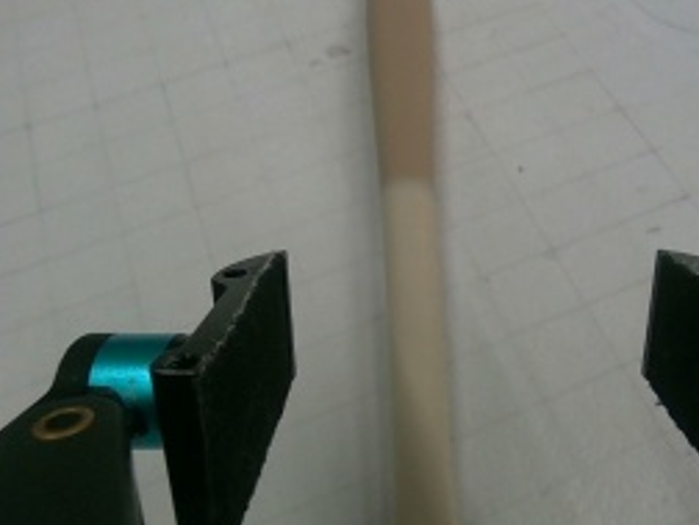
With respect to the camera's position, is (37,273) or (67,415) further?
(37,273)

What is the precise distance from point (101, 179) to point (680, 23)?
212 mm

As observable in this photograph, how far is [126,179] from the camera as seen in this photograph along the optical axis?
206 millimetres

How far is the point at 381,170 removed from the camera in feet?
0.634

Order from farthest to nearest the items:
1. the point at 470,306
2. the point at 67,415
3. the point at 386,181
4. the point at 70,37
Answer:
the point at 70,37 → the point at 386,181 → the point at 470,306 → the point at 67,415

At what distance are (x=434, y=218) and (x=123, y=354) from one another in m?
0.119

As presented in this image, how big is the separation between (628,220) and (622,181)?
1.5 cm

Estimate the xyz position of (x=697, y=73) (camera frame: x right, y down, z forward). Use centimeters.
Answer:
(12.1, -6.6, 19.9)

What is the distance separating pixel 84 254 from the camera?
7.62 inches

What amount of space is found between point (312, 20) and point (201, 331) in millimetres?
183

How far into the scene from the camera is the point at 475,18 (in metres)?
0.225

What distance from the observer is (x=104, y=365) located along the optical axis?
79 millimetres

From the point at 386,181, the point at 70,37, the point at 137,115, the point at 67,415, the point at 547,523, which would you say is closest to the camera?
the point at 67,415

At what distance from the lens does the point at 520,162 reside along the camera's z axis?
19.0 centimetres

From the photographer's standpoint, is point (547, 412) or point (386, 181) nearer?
point (547, 412)

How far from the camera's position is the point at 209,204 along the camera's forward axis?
197 millimetres

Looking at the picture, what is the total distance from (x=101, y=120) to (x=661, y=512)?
0.212 metres

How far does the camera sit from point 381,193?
0.190 meters

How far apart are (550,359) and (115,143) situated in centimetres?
16.0

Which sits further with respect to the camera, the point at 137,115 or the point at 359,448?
the point at 137,115

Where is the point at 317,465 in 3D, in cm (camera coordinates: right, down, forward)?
(-0.8, 5.1, 15.3)

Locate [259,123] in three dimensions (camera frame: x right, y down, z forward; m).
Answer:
(-0.030, -0.047, 0.211)

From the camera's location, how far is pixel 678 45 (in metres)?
0.207
